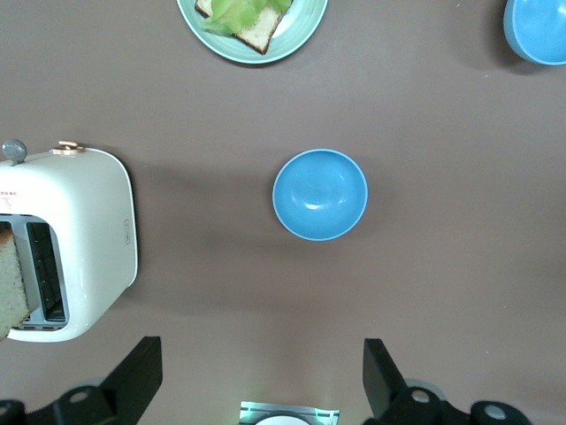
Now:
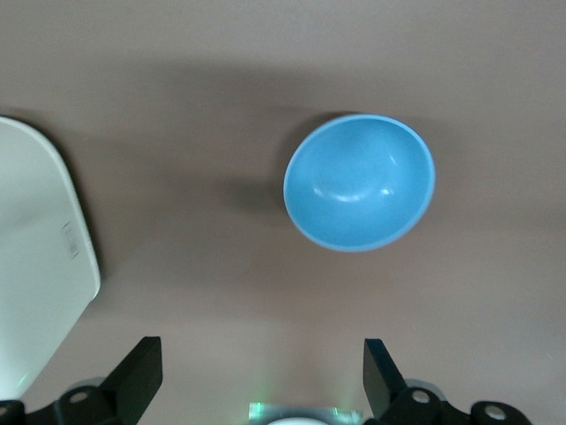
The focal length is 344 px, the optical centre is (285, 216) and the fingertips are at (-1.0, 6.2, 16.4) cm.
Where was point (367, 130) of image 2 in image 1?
[323, 159]
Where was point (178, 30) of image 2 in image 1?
[212, 101]
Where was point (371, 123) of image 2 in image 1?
[326, 154]
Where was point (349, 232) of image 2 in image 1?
[317, 229]
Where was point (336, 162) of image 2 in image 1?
[306, 182]
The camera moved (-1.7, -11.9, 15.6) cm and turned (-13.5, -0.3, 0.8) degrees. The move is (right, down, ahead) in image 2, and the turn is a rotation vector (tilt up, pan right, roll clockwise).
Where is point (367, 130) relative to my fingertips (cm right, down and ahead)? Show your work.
Match in image 1: (323, 159)
Lens distortion: small
With the camera's turn undone = (323, 159) rotated by (13.5, 0.3, -0.8) degrees = (326, 70)
Shift in y = 70 - 130 = -60 px
Pixels from centre = 70 - 216 = -146 px
Depth = (focal length * move down - pixels from centre * move ahead) / shift = (344 * (-11.9) - (-146) * 15.6) / (-60) = (-4093.6 - (-2277.6)) / (-60) = -1816 / (-60) = 30.3 cm
Right of the camera = (x - centre x) * depth / focal length = (367 - 285) * 30.3 / 344 = 7.2 cm
Down from the camera = (y - centre y) * depth / focal length = (130 - 216) * 30.3 / 344 = -7.6 cm
From the fingertips = (right, down, depth) - fingertips = (7.2, -7.6, 30.3) - (-1.0, 6.2, 16.4) = (8.2, -13.8, 13.9) cm
Would the fingertips close on that exact spot? no
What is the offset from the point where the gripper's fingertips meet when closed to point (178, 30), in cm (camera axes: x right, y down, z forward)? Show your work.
Match in image 1: (212, 101)
Lens distortion: small
With the camera's turn undone = (212, 101) rotated by (13.5, 0.3, -0.8) degrees = (203, 3)
Shift in y = 3 - 30 = -27 px
Pixels from centre = 3 - 216 = -213 px
Depth = (focal length * move down - pixels from centre * move ahead) / shift = (344 * (-11.9) - (-213) * 15.6) / (-27) = (-4093.6 - (-3322.8)) / (-27) = -770.8 / (-27) = 28.5 cm
Right of the camera ≈ -9.0 cm
Down from the camera ≈ -15.6 cm
From the fingertips = (right, down, depth) - fingertips = (-9.0, -15.6, 28.5) - (-1.0, 6.2, 16.4) = (-8.0, -21.8, 12.1) cm
Would the fingertips close on that exact spot? no
